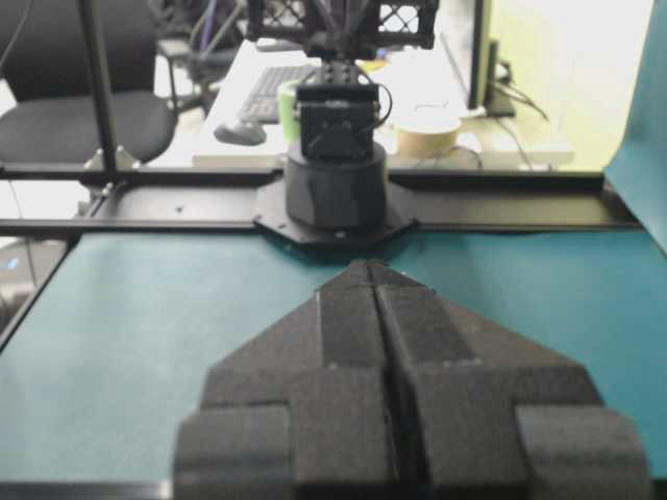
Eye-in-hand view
further back: the surface at column 624, row 189 or the surface at column 49, row 330:
The surface at column 624, row 189
the surface at column 650, row 215 z distance from camera:
27 inches
the surface at column 624, row 189 / the surface at column 650, row 215 distance:
3 inches
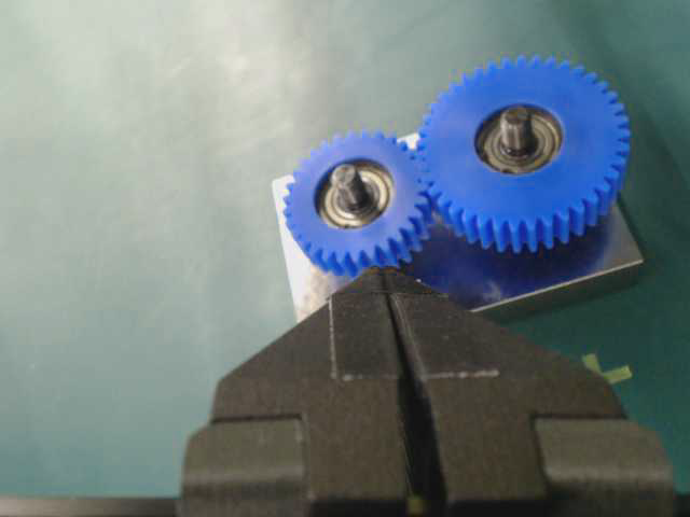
further back: the surface at column 139, row 232 or the surface at column 414, row 187:
The surface at column 139, row 232
the surface at column 528, row 259 z distance from camera:
11 inches
the surface at column 139, row 232 / the surface at column 414, row 187 distance:
7 inches
